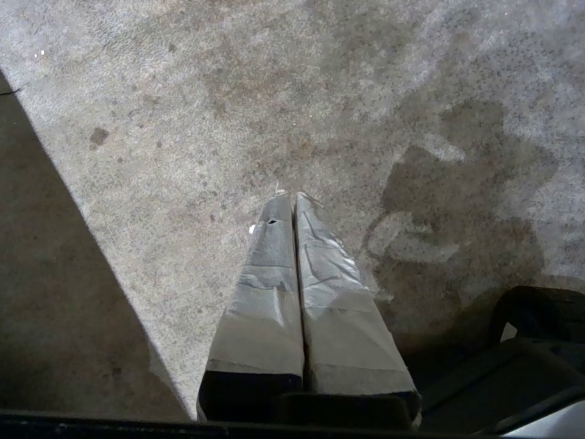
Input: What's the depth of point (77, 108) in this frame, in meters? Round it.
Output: 0.45
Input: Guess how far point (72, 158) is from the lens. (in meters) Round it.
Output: 0.47
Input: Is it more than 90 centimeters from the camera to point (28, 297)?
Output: no
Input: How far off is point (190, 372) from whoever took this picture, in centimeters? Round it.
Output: 54
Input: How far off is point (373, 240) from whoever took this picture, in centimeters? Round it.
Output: 51
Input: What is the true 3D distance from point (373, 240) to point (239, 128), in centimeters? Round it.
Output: 22
